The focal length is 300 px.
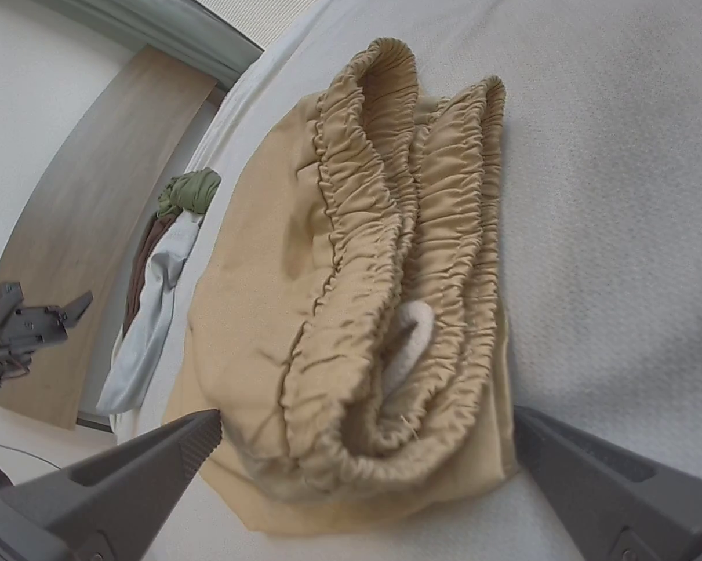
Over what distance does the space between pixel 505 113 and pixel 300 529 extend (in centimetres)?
19.7

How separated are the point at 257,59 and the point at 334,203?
1388mm

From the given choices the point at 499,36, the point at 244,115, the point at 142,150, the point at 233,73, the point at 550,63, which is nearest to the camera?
the point at 550,63

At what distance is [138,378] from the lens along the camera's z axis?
16.18 inches

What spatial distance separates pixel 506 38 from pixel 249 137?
0.43 metres

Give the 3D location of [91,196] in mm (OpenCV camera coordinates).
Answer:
(-897, -277, 815)

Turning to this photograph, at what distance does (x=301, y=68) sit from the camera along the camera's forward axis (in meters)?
0.40

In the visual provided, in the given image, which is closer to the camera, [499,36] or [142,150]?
[499,36]

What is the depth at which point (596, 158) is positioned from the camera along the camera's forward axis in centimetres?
7.5

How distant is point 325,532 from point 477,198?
0.14m

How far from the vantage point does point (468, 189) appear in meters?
0.09

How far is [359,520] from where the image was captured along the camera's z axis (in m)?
0.09

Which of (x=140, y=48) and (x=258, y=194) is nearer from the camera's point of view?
(x=258, y=194)

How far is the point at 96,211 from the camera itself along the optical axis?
32.40 inches

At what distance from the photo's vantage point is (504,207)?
0.318ft

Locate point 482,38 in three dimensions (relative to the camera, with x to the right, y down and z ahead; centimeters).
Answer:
(7.4, -13.6, 13.0)

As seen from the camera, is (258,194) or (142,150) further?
(142,150)

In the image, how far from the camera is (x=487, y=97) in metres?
0.09

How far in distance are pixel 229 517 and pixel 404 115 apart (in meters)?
0.24

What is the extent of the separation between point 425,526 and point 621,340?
80mm

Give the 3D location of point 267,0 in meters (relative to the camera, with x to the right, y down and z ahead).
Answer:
(-0.349, -1.125, 0.905)

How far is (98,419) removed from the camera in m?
0.75

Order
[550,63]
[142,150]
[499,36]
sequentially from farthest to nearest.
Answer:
[142,150], [499,36], [550,63]
